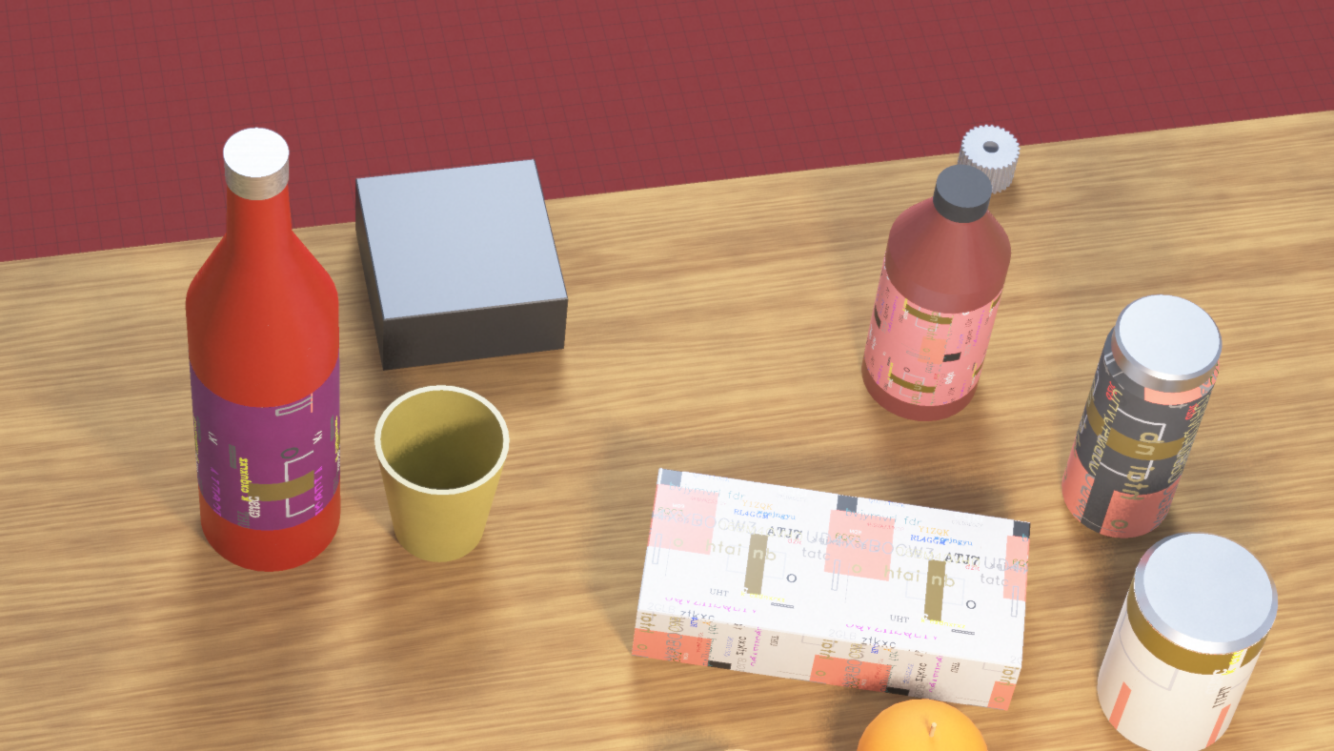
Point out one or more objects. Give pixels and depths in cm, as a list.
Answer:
- jar (1141, 416): 165.5 cm
- bottle (937, 300): 170.1 cm

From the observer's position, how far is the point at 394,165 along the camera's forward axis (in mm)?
2974

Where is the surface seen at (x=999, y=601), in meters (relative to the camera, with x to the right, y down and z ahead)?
(0.176, 0.120, 1.664)

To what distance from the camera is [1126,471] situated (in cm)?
169.4

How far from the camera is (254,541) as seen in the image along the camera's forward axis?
1.671 meters

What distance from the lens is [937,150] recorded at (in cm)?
303.9

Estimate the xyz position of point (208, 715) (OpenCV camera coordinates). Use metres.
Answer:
(-0.239, 0.177, 1.638)

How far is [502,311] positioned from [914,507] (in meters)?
0.257

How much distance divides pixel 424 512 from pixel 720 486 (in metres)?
0.162

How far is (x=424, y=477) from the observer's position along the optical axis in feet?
5.651

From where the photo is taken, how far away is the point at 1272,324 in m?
1.851

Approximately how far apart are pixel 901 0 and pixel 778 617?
159.8cm

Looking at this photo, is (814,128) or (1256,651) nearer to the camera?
(1256,651)

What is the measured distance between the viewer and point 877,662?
5.431 ft

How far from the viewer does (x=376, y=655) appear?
1668mm

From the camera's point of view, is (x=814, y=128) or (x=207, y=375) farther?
(x=814, y=128)

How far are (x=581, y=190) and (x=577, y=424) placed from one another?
1.222 meters

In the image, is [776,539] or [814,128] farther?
[814,128]
